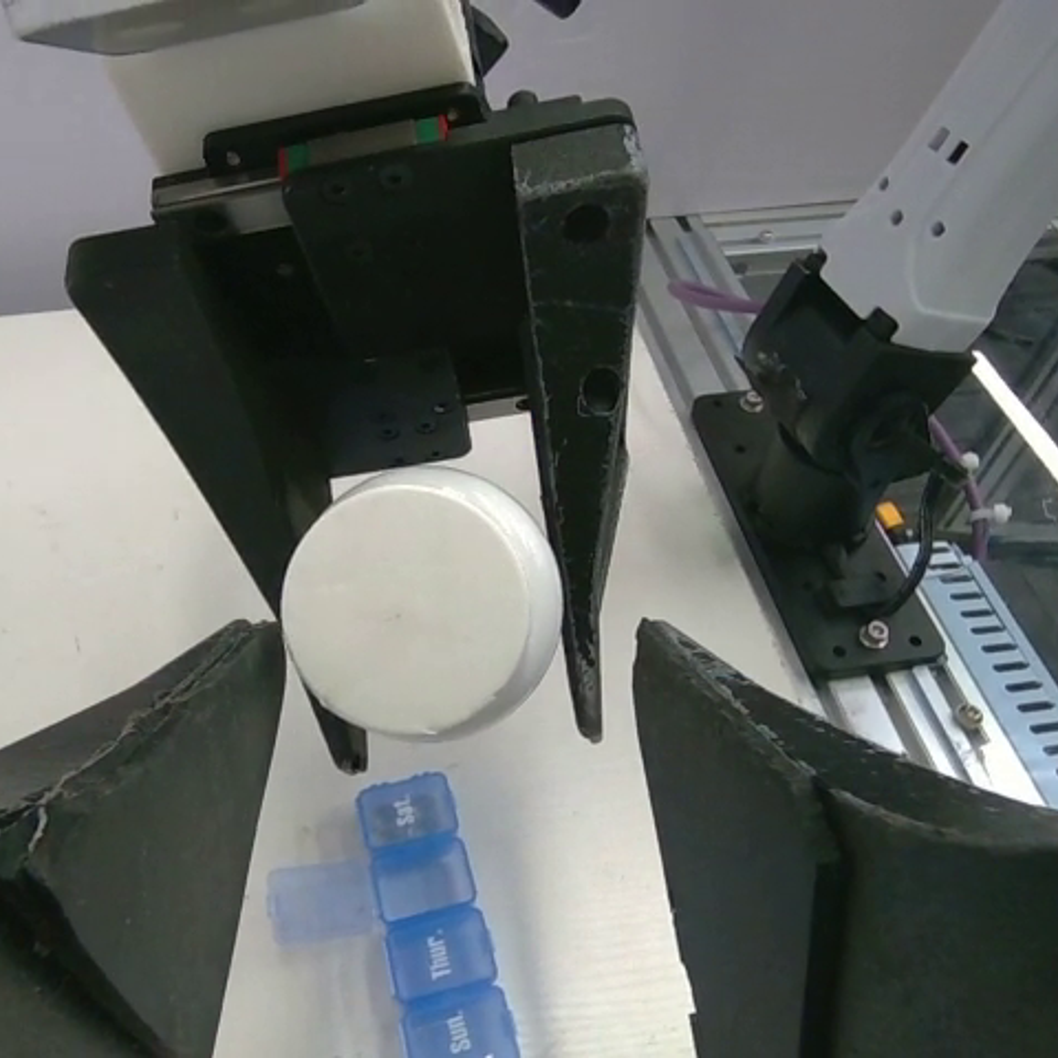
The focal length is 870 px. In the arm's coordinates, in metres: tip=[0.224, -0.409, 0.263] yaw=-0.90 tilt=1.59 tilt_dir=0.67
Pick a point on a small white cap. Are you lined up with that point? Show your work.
Small white cap: at (419, 600)
Where the gripper would land if lowered vertically: (453, 642)
Error right in the picture ≈ -0.004 m
Error up in the picture ≈ -0.005 m (as if seen from straight overhead; perspective puts the point's pixel above the landing spot)
Picture right, in the arm's axes = (cos(yaw), sin(yaw)) = (cos(-0.90), sin(-0.90)) = (0.622, -0.783)
Picture up, in the arm's axes = (-sin(yaw), cos(yaw)) = (0.783, 0.622)
Move = error right · picture right + error up · picture up = -0.004 · (0.622, -0.783) + (-0.005) · (0.783, 0.622) = (-0.006, 0.000) m
Target = tip + move = (0.224, -0.409) + (-0.006, 0.000) = (0.218, -0.409) m
Distance to move = √((-0.006)² + 0.000²) = 0.006 m
Lined up (within 0.02 m)? 0.006 < 0.02, so yes
